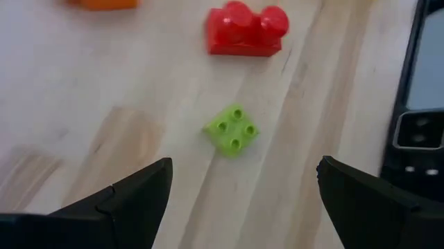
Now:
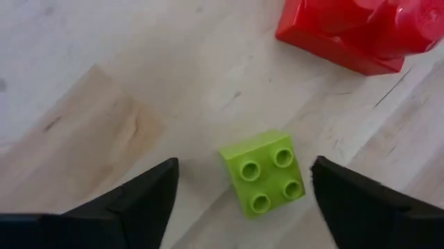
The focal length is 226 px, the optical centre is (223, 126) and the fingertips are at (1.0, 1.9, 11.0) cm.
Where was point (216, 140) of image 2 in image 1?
[197, 122]
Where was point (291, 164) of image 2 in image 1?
[244, 116]
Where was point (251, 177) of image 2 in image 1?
[224, 130]
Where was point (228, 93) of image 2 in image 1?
[194, 93]
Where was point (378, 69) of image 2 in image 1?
[272, 51]
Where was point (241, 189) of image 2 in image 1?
[222, 139]
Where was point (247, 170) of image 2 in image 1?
[221, 128]
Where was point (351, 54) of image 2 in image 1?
[253, 49]
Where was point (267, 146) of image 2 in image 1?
[227, 112]
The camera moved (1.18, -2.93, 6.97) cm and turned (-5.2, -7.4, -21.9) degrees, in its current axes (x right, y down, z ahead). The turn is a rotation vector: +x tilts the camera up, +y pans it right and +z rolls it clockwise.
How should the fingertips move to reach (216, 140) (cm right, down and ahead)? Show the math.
Match in image 1: (197, 122)
Lens distortion: small
Without the rotation = (197, 122) rotated by (5.2, 7.4, 21.9) degrees = (233, 98)
Disparity in y = 98 - 140 = -42 px
Pixels from centre = 98 - 126 = -28 px
Depth = (focal length * move down - pixels from centre * move ahead) / disparity = (226 * (-2.93) - (-28) * 6.97) / (-42) = (-662.18 - (-195.16)) / (-42) = -467.02 / (-42) = 11.1 cm
Right of the camera = (x - centre x) * depth / focal length = (216 - 223) * 11.1 / 226 = -0.3 cm
Down from the camera = (y - centre y) * depth / focal length = (140 - 126) * 11.1 / 226 = 0.7 cm
Offset = (right, down, depth) - fingertips = (-0.3, 0.7, 11.1) - (1.0, 1.9, 11.0) = (-1.3, -1.2, 0.1) cm
Would closing now pinch that exact spot? maybe
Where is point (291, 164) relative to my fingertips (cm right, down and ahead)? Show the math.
Match in image 1: (244, 116)
Lens distortion: small
Without the rotation = (244, 116) rotated by (5.2, 7.4, 21.9) degrees = (280, 110)
Disparity in y = 110 - 164 = -54 px
Pixels from centre = 110 - 126 = -16 px
Depth = (focal length * move down - pixels from centre * move ahead) / disparity = (226 * (-2.93) - (-16) * 6.97) / (-54) = (-662.18 - (-111.52)) / (-54) = -550.66 / (-54) = 10.2 cm
Right of the camera = (x - centre x) * depth / focal length = (291 - 223) * 10.2 / 226 = 3.1 cm
Down from the camera = (y - centre y) * depth / focal length = (164 - 126) * 10.2 / 226 = 1.7 cm
Offset = (right, down, depth) - fingertips = (3.1, 1.7, 10.2) - (1.0, 1.9, 11.0) = (2.1, -0.2, -0.8) cm
Would closing now pinch that exact spot? maybe
